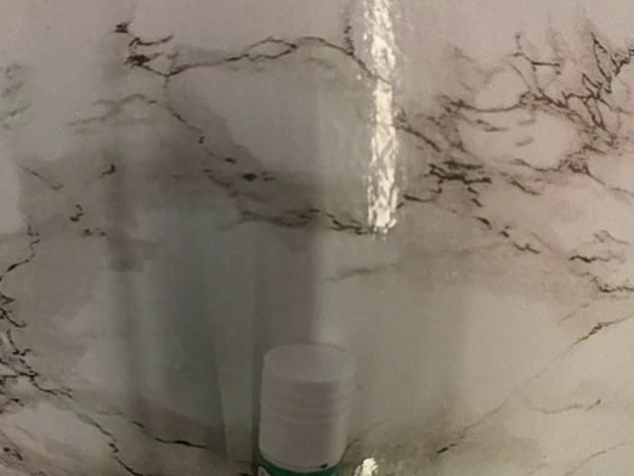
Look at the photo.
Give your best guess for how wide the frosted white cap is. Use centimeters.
2.0 centimetres.
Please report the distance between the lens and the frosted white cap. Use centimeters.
8.8 centimetres.
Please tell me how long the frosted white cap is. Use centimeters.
2.9 centimetres.
